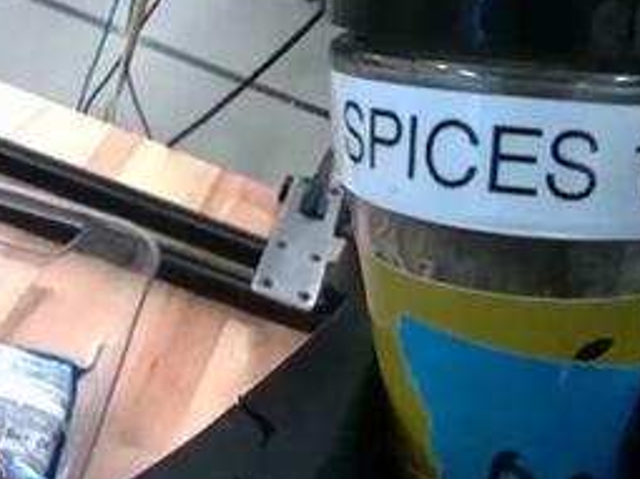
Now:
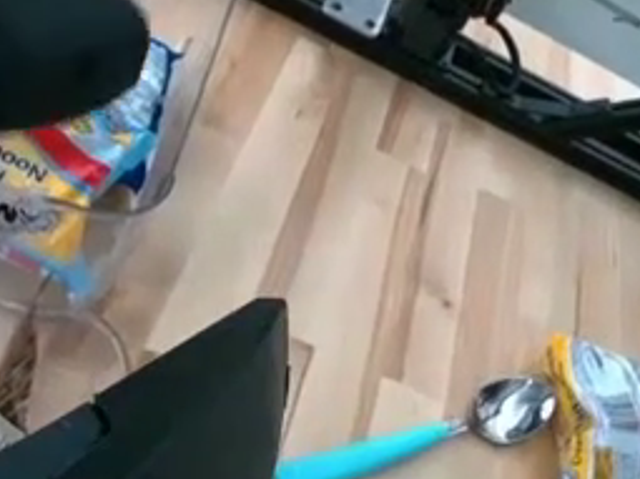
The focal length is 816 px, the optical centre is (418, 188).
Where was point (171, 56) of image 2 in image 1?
[78, 372]
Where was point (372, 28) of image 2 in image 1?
[307, 300]
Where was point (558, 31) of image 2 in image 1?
hidden
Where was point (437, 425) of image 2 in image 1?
out of view
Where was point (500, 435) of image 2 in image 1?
out of view
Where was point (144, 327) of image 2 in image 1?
out of view
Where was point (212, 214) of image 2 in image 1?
out of view
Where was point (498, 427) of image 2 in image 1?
out of view
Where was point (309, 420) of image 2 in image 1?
out of view
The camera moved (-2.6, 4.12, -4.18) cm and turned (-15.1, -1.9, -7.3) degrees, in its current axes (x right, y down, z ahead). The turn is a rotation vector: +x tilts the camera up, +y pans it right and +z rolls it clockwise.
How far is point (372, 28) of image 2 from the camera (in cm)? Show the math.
In image 1: (307, 300)
Lens distortion: small
Without the rotation = (307, 300) rotated by (15.1, 1.9, 7.3) degrees = (335, 71)
Shift in y = 71 - 28 = 43 px
Pixels from centre = 71 - 188 = -117 px
Depth = (focal length · move down - pixels from centre · move ahead) / shift = (816 · 4.12 - (-117) · (-4.18)) / 43 = (3361.92 - 489.06) / 43 = 2872.86 / 43 = 66.8 cm
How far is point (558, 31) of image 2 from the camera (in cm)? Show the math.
In image 1: hidden, so can't triangulate
Estimated depth ≈ 265.3 cm
